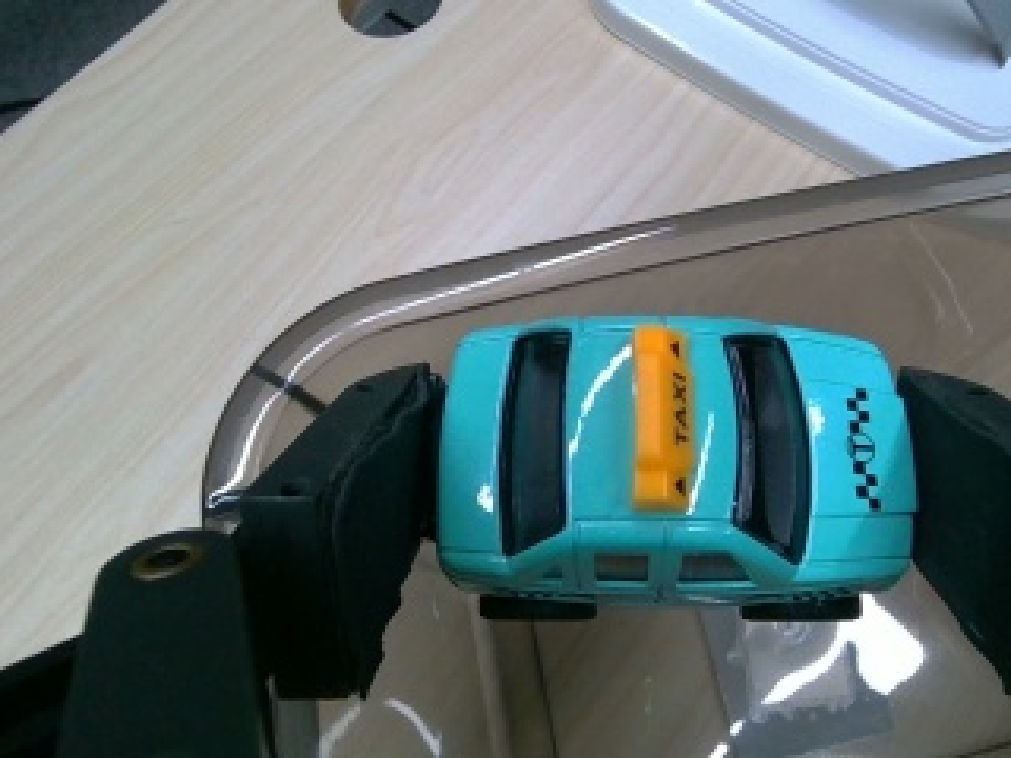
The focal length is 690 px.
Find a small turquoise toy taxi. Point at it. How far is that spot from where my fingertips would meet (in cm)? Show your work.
Where the fingertips would meet: pixel (668, 418), depth: about 11.2 cm
Small turquoise toy taxi: pixel (674, 453), depth: about 8.1 cm
Ahead = object depth - fingertip depth = 8.1 - 11.2 = -3.1 cm
Right of the fingertips: about -0.2 cm
Down from the fingertips: about 0.2 cm
Distance = sqrt(ahead^2 + right^2 + down^2) = sqrt((-3.1)^2 + (-0.2)^2 + 0.2^2) = 3.1 cm
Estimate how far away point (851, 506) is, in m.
0.085
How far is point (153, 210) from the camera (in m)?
0.284
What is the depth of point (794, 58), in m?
0.295
